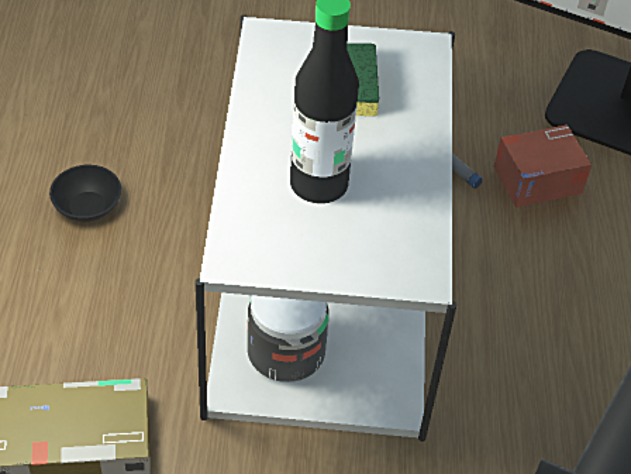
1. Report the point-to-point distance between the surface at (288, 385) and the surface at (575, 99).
2.0 ft
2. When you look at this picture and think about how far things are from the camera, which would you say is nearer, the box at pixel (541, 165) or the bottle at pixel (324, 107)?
The bottle
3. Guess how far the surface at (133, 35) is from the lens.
5.7 ft
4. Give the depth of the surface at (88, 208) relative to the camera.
5.0 ft
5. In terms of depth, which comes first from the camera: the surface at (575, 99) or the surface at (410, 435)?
The surface at (410, 435)
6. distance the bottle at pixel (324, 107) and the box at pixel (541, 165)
1.6 ft
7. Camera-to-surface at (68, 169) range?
5.0 ft
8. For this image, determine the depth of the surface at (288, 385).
4.5 ft
